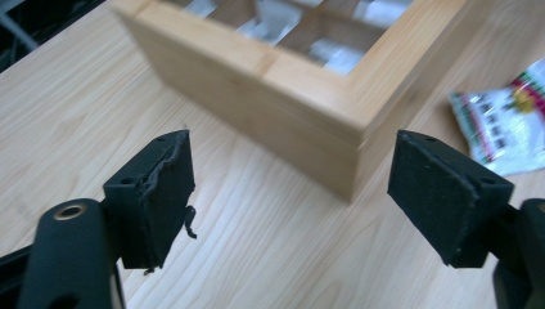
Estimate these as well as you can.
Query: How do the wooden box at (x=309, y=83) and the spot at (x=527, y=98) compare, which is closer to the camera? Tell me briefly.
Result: The wooden box at (x=309, y=83), by the look of it.
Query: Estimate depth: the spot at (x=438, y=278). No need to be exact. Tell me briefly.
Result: Estimated at 161 mm.
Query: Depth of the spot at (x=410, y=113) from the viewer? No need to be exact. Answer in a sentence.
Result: I'd say 195 mm.
